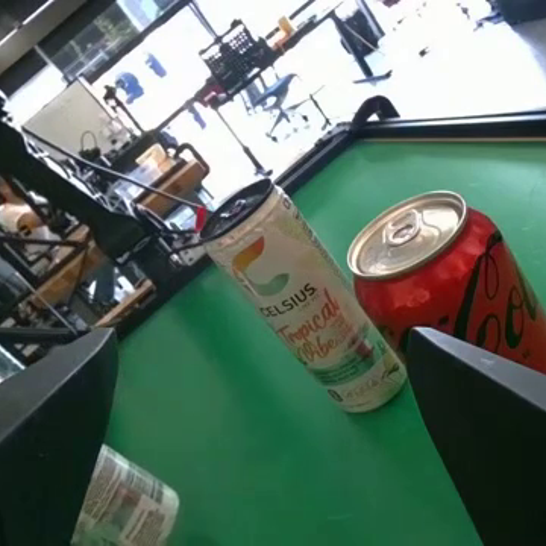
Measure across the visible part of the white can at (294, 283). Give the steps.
True size ≈ 16.8 cm
Opposite edges: (227, 199), (388, 401)
Apparent size = √((388 - 227)² + (401 - 199)²) = 258 px
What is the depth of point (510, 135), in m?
0.480
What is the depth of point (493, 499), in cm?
7.9
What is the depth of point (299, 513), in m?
0.304
